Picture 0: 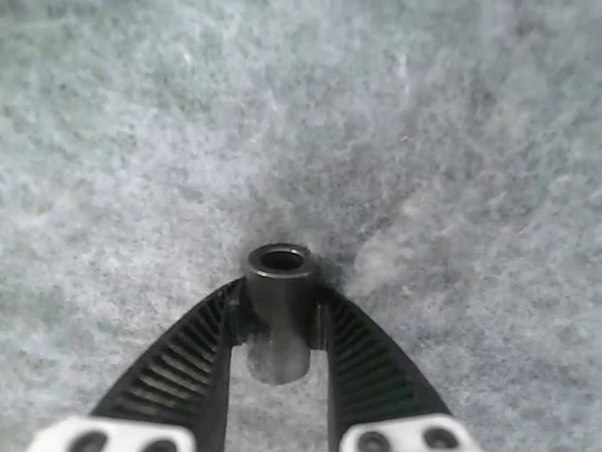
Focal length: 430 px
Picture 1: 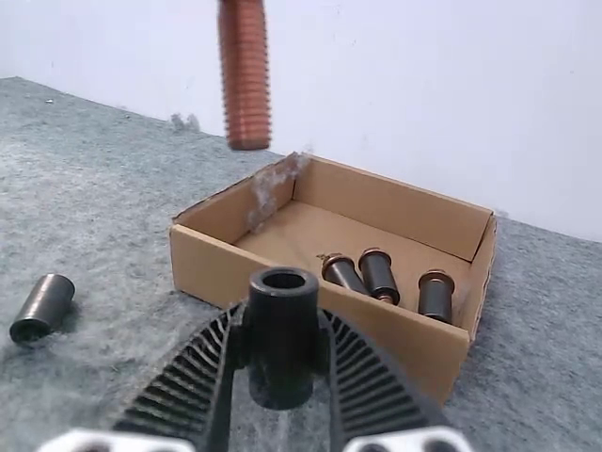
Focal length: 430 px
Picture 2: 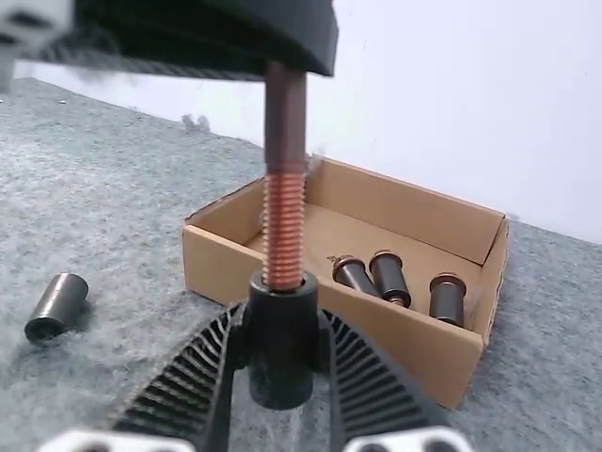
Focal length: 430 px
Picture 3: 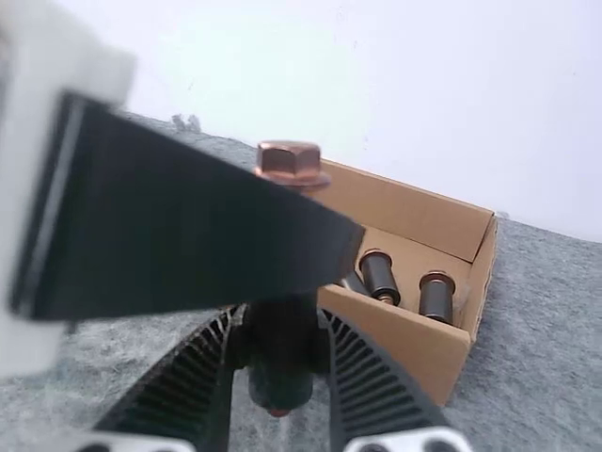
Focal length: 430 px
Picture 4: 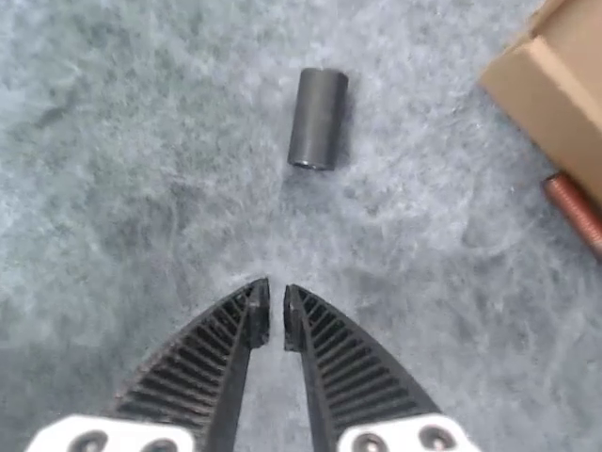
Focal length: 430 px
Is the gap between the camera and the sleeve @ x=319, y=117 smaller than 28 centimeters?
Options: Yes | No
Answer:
Yes
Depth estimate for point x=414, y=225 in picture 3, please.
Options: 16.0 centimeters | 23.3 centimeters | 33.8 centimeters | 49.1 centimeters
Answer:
33.8 centimeters
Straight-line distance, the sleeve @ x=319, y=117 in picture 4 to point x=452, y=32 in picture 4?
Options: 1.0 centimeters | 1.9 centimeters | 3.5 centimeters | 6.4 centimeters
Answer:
6.4 centimeters
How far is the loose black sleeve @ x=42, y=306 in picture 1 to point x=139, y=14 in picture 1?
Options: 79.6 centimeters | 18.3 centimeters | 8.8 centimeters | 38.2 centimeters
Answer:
38.2 centimeters
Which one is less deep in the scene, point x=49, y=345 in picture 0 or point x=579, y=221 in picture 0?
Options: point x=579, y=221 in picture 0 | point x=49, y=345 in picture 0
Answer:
point x=579, y=221 in picture 0
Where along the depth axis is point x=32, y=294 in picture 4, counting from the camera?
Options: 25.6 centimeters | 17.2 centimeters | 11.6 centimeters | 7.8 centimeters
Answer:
17.2 centimeters
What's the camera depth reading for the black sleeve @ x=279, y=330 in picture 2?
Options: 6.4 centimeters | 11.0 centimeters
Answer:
11.0 centimeters
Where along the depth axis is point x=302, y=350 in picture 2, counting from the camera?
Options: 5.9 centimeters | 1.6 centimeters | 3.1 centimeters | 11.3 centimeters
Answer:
11.3 centimeters
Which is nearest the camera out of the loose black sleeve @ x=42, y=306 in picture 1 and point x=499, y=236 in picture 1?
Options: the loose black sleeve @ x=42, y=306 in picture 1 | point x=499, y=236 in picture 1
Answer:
the loose black sleeve @ x=42, y=306 in picture 1
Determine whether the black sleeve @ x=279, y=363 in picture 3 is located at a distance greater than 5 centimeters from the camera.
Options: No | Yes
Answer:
Yes
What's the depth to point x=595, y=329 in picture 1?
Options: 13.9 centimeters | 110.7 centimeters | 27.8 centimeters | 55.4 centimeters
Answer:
27.8 centimeters
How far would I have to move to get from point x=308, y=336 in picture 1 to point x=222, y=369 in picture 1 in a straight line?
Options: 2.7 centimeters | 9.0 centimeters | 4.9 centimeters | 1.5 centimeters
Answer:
2.7 centimeters
